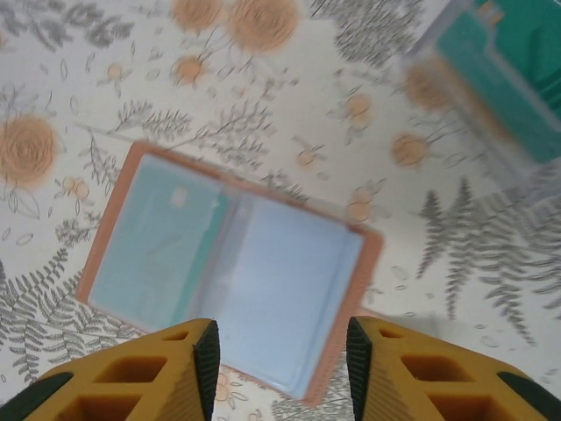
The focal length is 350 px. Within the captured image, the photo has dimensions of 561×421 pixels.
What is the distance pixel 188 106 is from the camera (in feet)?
0.689

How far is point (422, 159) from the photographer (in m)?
0.193

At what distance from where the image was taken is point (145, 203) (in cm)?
20.5

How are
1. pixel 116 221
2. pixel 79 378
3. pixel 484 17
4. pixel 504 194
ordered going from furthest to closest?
pixel 116 221, pixel 504 194, pixel 484 17, pixel 79 378

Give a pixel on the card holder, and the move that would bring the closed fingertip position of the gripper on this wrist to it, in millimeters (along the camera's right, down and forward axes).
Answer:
[237, 264], offset (-25, -3, 102)

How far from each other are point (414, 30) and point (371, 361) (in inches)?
7.52

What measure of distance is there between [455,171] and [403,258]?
5.6 centimetres

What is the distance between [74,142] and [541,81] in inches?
10.20

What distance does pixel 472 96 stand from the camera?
0.605 feet

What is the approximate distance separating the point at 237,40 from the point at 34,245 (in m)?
0.182

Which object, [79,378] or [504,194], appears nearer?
[79,378]

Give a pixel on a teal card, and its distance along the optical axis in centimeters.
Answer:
[150, 238], 20.9 centimeters

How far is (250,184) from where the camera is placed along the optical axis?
0.204 meters

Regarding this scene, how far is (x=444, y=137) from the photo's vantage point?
7.56 inches

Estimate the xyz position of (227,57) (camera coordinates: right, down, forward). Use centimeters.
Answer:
(-3.3, -9.2, 20.8)

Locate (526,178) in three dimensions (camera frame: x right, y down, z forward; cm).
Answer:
(13.3, -1.7, 18.6)

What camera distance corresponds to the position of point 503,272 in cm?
18.7

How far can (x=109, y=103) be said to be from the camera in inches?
8.50

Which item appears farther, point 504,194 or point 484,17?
point 504,194
